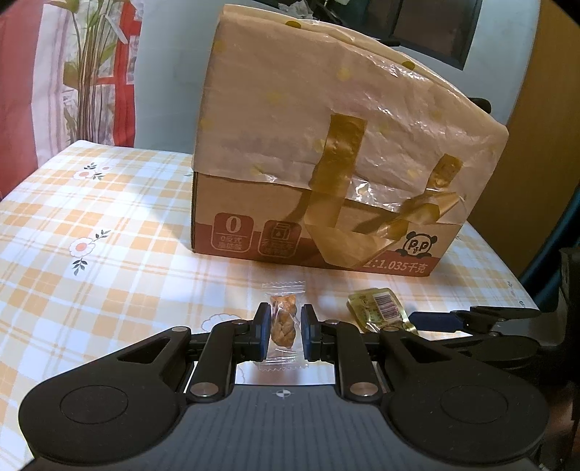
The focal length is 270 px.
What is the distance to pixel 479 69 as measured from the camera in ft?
2.723

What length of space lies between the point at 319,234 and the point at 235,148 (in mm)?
94

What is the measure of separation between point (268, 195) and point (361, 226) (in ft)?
0.308

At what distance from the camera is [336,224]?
0.807 ft

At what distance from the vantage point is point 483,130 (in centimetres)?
18.7

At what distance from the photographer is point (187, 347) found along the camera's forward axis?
0.087 meters

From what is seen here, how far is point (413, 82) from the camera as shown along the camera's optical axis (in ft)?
0.535

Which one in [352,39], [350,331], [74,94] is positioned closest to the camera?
[350,331]

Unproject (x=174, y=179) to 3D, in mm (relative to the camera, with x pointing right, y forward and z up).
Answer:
(-155, 360, 95)

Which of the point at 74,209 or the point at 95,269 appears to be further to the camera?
the point at 74,209

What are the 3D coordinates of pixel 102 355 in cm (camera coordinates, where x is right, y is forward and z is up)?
(-13.1, 15.3, -8.0)

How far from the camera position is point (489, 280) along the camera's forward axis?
0.356 meters

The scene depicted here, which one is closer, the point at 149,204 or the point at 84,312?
the point at 84,312

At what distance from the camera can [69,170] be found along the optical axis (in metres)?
0.319

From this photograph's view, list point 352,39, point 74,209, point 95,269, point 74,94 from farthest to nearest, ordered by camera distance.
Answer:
1. point 74,94
2. point 74,209
3. point 95,269
4. point 352,39

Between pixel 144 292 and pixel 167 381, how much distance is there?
0.544 feet

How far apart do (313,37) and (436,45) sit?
1.491 m

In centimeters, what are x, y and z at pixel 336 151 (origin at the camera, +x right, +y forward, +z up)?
(4.2, 20.1, 7.4)

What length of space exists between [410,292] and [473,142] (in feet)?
0.598

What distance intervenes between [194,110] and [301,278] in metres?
1.143

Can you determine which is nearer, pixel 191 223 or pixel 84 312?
pixel 84 312

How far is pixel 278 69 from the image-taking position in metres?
0.158

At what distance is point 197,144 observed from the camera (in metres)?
0.191
